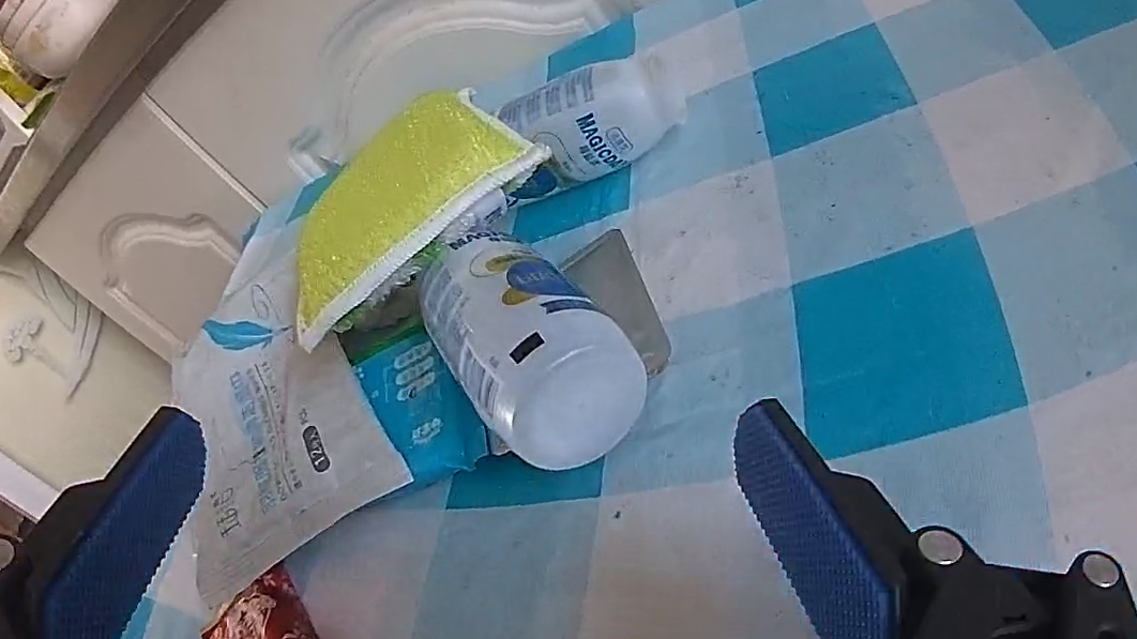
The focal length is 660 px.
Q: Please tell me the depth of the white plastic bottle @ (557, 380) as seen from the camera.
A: 14.2 cm, roughly.
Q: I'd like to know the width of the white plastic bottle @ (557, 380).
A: roughly 3.7 cm
